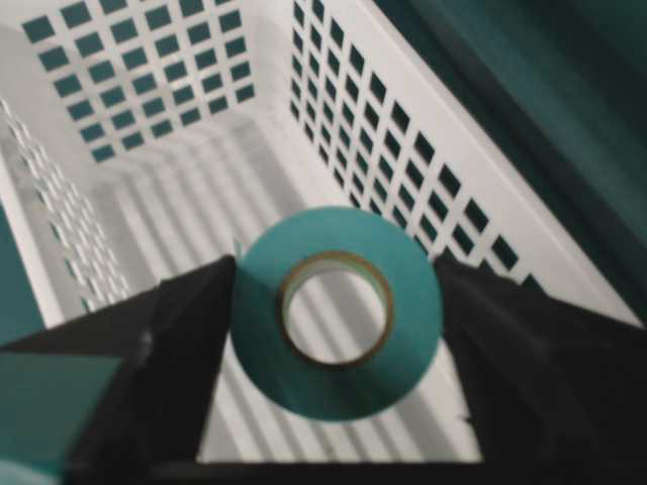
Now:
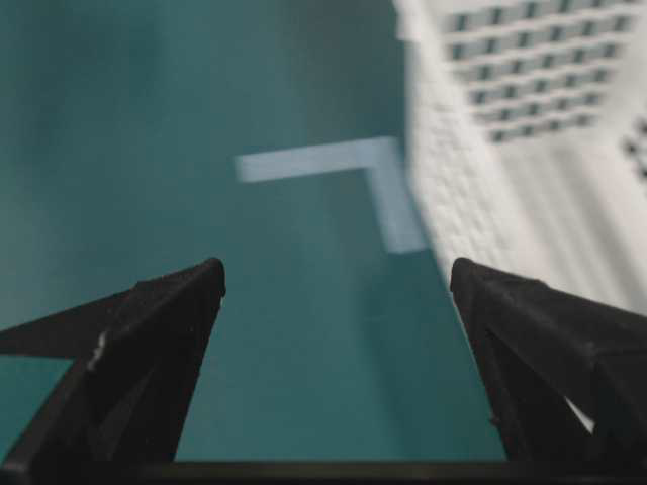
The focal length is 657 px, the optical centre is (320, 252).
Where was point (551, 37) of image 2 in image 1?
[155, 21]
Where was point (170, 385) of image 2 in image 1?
on the gripper
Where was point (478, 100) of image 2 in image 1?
[116, 98]
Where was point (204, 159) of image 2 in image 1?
out of view
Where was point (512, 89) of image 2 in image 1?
[146, 79]
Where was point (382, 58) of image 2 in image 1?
hidden
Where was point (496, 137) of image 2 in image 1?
[164, 128]
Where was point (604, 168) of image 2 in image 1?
[284, 133]
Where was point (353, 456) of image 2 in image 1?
out of view
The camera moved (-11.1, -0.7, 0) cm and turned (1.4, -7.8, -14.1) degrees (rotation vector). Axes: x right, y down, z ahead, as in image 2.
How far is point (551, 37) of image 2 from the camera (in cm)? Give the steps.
Same point in image 1: (155, 21)
Lens distortion: small
Without the rotation = (155, 21) rotated by (-1.4, 7.8, 14.1) degrees = (305, 21)
Disparity in x = 305 - 551 = -246 px
Pixels from centre = 305 - 320 = -15 px
Depth = (focal length * move right - pixels from centre * move ahead) / disparity = (657 * (-11.1) - (-15) * 0) / (-246) = (-7292.7 - 0) / (-246) = -7292.7 / (-246) = 29.6 cm
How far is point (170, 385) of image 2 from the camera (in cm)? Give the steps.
Same point in image 1: it moves with the camera, so can't triangulate
Depth by eye ≈ 12.7 cm
